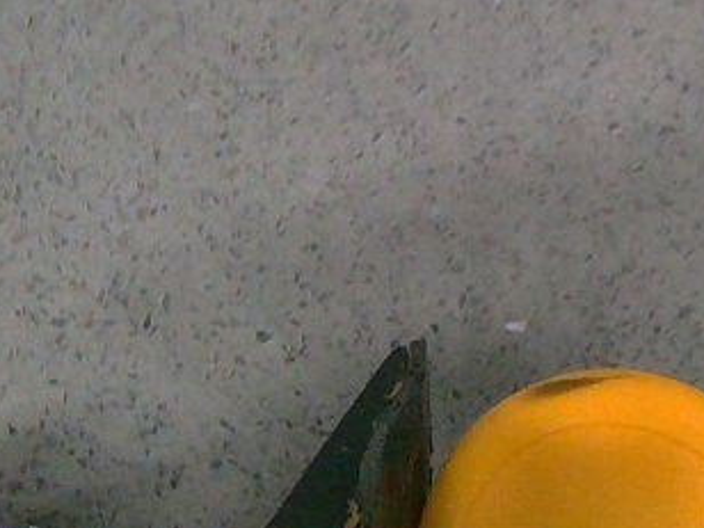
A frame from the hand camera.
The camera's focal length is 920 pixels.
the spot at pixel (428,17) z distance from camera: 252 millimeters
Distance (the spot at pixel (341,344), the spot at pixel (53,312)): 68 millimeters
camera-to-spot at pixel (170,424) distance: 217 millimeters
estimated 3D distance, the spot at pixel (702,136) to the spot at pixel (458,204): 68 millimeters
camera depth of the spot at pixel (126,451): 216 millimeters
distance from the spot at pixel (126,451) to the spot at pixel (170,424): 11 millimeters
